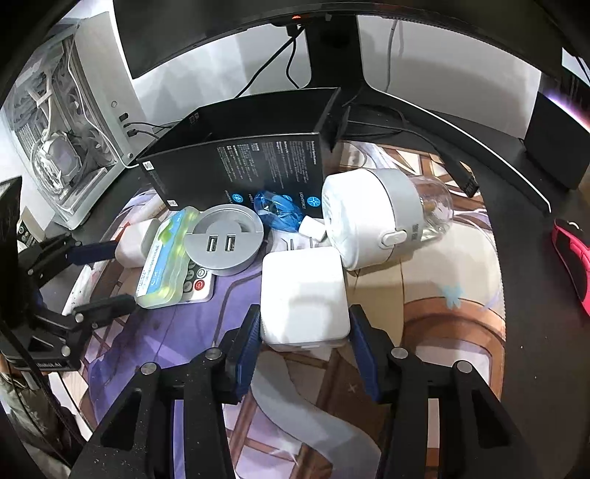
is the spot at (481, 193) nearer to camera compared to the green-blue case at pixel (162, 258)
no

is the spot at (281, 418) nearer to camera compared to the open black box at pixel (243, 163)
yes

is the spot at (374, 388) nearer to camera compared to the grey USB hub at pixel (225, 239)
yes

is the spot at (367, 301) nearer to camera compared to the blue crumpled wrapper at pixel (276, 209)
yes

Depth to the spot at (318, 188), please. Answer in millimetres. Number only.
150

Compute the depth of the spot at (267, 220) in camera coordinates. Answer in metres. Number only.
0.16

